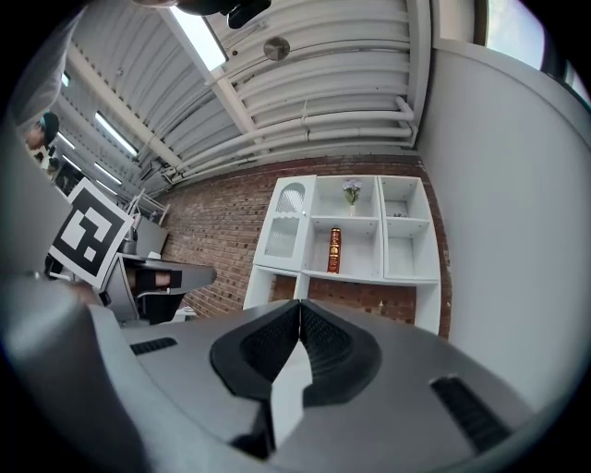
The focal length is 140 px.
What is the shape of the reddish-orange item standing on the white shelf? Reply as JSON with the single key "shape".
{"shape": "cylinder"}
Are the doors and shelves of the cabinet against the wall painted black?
No, the cabinet is white.
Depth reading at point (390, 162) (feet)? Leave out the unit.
3.8
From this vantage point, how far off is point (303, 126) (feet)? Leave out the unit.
3.7
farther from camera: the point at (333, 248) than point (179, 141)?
no
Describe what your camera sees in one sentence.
A wide-angle view past a dark gripper shows a white shelving cabinet holding a flower vase and a reddish-orange cylindrical item, set against a brick wall under a white ceiling with pipes and lights, with a black-and-white marker and some office furniture off to the left.
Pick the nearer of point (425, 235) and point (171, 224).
point (425, 235)
